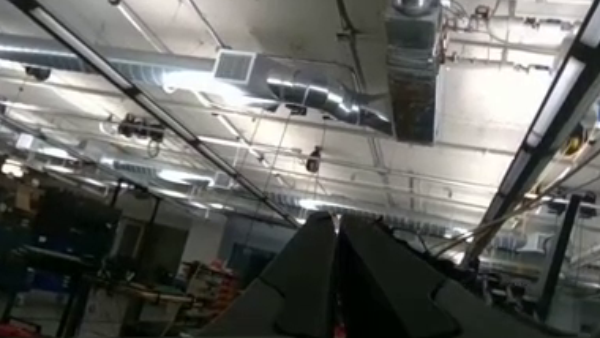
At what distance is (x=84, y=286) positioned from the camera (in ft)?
11.929

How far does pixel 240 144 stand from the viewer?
190.69 inches

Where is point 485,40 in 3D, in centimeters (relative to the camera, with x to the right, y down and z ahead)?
(100.2, -69.7, 274.6)

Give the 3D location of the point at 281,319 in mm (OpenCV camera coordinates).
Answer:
(-2, 18, 63)

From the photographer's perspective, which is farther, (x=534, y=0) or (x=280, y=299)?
(x=534, y=0)

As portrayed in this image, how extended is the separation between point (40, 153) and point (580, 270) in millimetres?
5110

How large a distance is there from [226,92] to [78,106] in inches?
85.78

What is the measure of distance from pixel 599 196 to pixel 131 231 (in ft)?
13.076

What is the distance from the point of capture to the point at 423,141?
350.7 cm

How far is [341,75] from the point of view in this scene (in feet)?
11.490

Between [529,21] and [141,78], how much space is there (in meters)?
2.451

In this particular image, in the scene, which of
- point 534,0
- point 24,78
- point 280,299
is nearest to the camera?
point 280,299

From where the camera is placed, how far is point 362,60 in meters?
3.287

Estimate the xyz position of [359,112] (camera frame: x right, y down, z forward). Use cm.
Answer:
(39.5, -37.8, 343.2)

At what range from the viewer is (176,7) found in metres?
3.188

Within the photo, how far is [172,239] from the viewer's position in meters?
4.740

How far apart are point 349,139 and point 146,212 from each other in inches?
79.09

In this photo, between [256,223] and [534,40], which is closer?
[534,40]

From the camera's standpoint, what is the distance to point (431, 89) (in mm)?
2851

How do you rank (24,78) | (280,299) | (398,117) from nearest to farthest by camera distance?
(280,299) → (398,117) → (24,78)

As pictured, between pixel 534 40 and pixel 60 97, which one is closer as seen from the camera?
pixel 534 40

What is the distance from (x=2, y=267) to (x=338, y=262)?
4.177 metres

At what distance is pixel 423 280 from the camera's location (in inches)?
2.92
